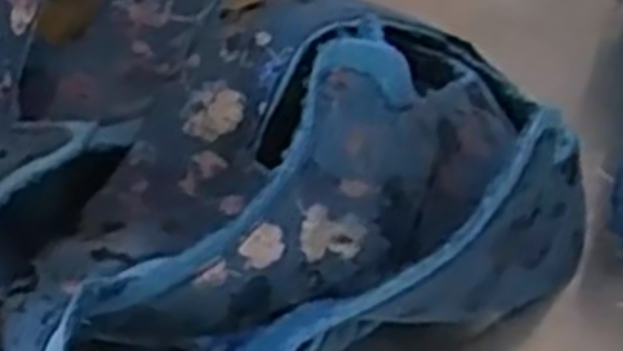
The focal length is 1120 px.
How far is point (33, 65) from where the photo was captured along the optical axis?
1.342ft

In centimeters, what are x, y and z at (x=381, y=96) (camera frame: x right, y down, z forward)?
(2.3, -2.6, 37.8)

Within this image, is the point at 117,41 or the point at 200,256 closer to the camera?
the point at 200,256

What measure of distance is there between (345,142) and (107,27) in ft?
0.419

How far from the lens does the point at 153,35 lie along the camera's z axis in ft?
1.452

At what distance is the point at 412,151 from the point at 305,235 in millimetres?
53

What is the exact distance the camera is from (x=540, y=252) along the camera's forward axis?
0.391 m

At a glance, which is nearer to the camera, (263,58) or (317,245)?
(317,245)

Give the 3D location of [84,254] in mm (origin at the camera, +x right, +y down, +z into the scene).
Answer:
(-71, 25, 348)

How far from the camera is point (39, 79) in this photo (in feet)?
1.325

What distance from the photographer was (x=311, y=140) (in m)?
0.357

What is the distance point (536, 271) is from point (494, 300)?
0.065 feet

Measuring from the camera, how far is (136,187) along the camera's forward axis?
1.309 feet

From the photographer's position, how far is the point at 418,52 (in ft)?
1.533

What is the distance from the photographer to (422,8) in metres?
0.574

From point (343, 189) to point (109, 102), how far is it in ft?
0.355

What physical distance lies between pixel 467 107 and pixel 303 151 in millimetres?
83

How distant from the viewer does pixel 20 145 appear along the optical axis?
1.186ft

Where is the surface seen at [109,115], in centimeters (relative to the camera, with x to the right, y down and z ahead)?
(-7.6, -2.3, 41.5)

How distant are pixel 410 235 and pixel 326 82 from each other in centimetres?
5.7
